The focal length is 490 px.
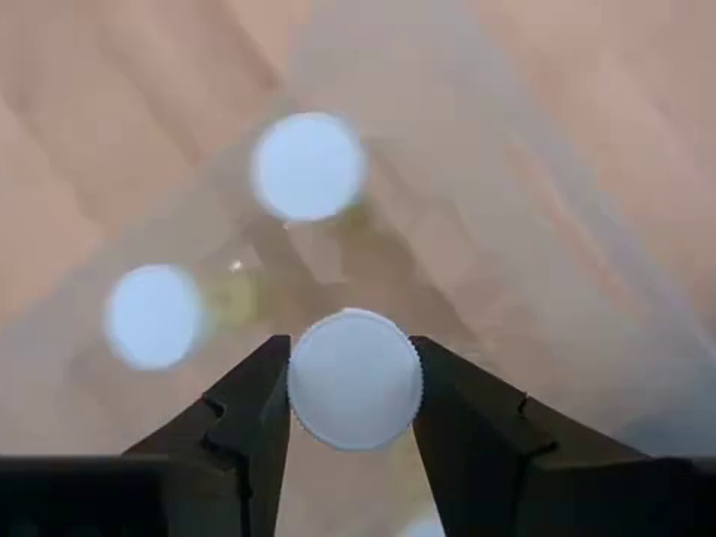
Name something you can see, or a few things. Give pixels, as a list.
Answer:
- clear bin [536, 209]

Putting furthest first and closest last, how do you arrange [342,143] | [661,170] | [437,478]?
[661,170]
[342,143]
[437,478]

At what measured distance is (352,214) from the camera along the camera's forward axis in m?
0.18

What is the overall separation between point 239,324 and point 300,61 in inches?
4.04

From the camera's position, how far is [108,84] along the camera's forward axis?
0.18 m

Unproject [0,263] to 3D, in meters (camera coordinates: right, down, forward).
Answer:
(-0.153, -0.002, 0.190)

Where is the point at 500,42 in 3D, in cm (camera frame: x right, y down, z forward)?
(5.0, -8.0, 17.4)

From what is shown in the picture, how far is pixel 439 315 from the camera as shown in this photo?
0.18 m

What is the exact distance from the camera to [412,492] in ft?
0.60

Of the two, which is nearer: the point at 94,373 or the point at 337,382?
the point at 337,382

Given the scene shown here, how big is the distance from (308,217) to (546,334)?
4.26 inches

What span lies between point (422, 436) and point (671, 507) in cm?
5.6

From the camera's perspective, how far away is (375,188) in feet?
0.59

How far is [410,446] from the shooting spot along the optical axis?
18.2cm

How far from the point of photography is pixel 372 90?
17.8 cm

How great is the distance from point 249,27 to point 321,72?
0.03m

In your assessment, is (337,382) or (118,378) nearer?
(337,382)

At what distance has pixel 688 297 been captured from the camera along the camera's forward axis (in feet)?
0.57
